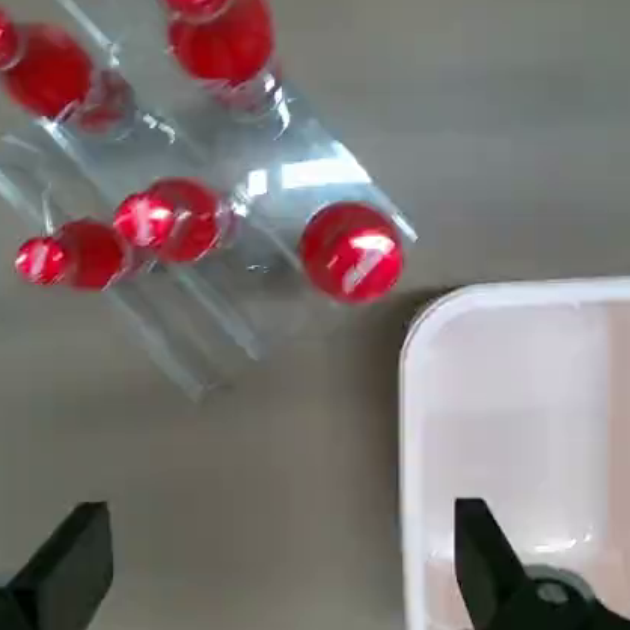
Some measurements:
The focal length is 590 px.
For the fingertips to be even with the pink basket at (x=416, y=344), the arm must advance 26.4 centimeters.
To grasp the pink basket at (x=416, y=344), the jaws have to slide right.
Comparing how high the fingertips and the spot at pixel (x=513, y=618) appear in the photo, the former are higher.
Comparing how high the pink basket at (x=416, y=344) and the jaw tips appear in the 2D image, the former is higher.
